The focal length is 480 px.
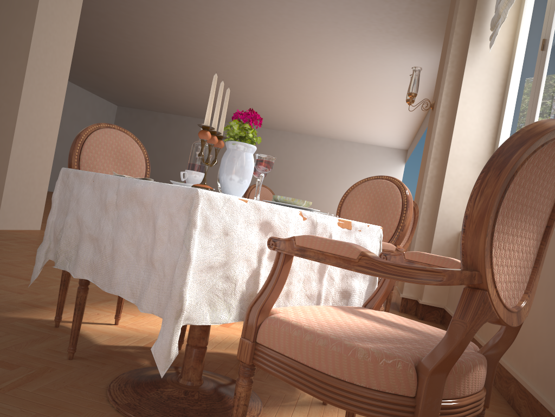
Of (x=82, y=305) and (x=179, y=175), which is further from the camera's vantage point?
(x=179, y=175)

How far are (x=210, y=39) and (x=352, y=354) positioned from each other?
33.0 feet

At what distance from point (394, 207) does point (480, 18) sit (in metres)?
2.80

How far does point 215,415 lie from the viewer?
1.45m

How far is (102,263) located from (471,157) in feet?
11.5

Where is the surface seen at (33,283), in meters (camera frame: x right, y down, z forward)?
(-1.43, 0.40, 2.80)

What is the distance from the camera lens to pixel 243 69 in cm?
1173

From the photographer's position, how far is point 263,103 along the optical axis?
1501cm

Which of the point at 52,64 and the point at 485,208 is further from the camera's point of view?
the point at 52,64

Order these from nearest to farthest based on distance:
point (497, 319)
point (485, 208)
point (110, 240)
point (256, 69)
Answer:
point (485, 208) → point (497, 319) → point (110, 240) → point (256, 69)

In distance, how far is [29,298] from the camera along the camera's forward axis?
2.46m

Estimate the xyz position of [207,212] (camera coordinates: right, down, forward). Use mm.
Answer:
(-157, -5, 1077)

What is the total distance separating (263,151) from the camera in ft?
63.6

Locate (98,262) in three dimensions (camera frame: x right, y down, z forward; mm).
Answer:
(-492, 132, 1321)

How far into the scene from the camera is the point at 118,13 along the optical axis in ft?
31.2

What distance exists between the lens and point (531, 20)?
363cm

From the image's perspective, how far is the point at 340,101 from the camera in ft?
42.8

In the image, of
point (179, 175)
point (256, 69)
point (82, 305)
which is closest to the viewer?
point (82, 305)

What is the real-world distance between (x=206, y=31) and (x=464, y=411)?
31.8 ft

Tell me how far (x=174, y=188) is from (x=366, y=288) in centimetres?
76

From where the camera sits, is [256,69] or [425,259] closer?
[425,259]

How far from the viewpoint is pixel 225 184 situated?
1.51 meters

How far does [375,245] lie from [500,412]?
1076 millimetres
